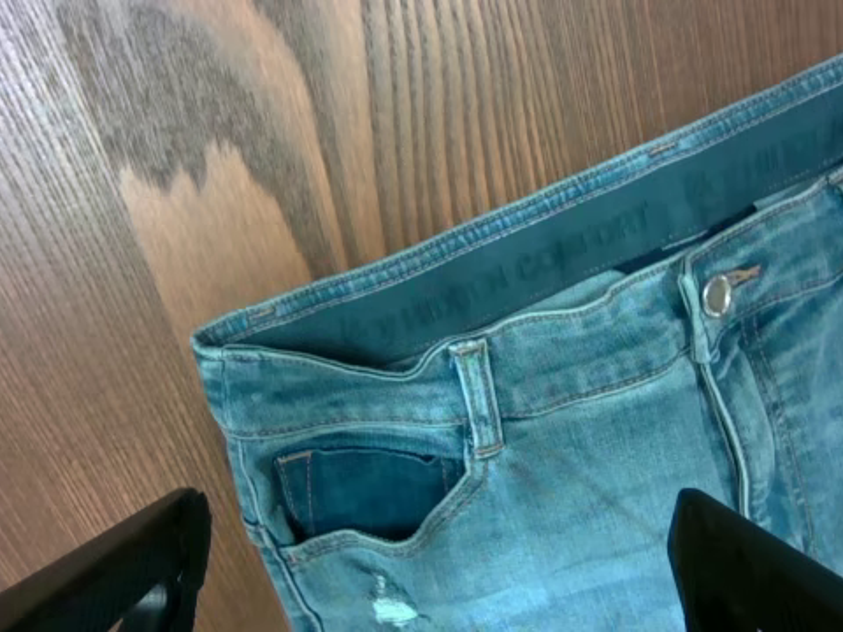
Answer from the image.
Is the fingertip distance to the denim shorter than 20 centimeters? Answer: yes
